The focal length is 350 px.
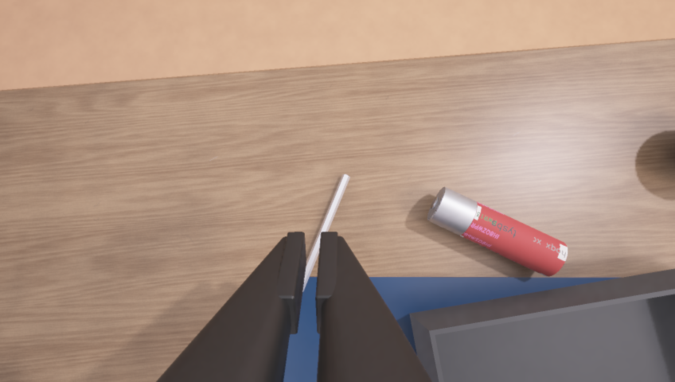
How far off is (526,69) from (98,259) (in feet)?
0.921

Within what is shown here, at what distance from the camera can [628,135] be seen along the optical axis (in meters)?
0.212

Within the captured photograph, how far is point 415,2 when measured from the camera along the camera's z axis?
3.002ft

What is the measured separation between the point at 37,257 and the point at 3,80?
1.000 metres

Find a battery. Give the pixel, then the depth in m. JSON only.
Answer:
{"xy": [497, 232], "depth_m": 0.181}

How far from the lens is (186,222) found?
202 millimetres

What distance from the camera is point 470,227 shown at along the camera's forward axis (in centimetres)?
18.3

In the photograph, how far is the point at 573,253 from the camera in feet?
0.657

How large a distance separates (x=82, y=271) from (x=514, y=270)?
0.245 metres

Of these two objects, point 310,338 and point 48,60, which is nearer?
point 310,338

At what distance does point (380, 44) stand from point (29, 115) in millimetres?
814

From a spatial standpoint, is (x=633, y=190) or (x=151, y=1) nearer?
(x=633, y=190)

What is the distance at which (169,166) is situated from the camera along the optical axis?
208mm

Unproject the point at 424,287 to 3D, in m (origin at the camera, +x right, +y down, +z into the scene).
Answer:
(0.049, 0.054, 0.196)

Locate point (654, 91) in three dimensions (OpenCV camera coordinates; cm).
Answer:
(19.7, -6.2, 21.7)

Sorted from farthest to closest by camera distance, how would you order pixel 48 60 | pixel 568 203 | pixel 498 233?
1. pixel 48 60
2. pixel 568 203
3. pixel 498 233

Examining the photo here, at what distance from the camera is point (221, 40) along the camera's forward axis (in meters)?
0.895

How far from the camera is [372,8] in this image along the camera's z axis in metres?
0.912
